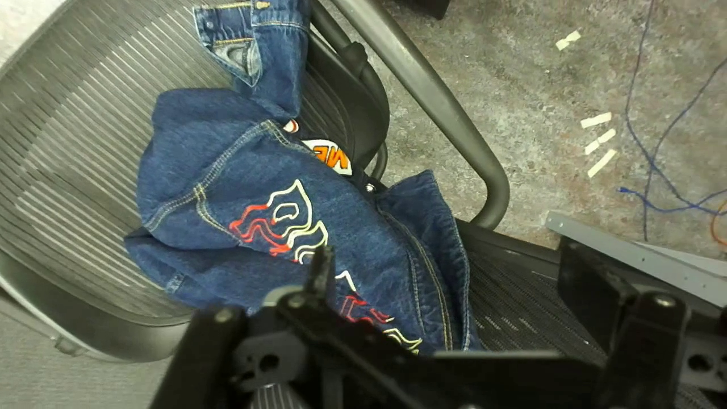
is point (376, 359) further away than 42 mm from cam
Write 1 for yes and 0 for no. 1
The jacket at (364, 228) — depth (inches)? approx. 14.5 in
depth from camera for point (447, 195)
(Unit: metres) approx. 1.171 m
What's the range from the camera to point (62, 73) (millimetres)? approx. 544 mm
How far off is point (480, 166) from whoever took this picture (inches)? approx. 17.1 in
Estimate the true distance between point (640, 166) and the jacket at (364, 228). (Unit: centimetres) approx. 128.9 cm
